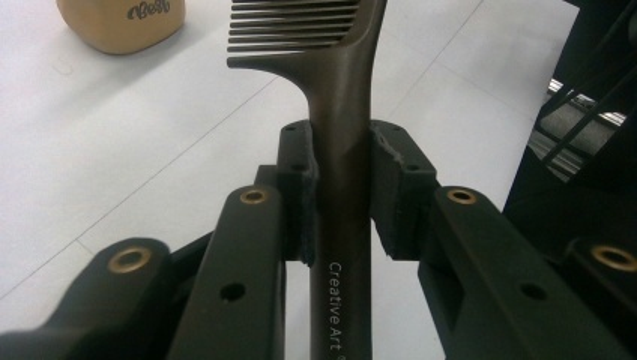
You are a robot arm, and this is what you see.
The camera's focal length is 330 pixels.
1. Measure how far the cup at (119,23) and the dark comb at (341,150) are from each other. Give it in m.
0.213 m.
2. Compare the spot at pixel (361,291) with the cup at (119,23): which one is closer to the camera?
The spot at pixel (361,291).
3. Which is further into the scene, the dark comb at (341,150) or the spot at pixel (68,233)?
The spot at pixel (68,233).
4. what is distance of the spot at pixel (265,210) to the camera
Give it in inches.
2.9 in.
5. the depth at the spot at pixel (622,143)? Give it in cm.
35.3 cm.
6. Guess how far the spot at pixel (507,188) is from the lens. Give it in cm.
25.1 cm.
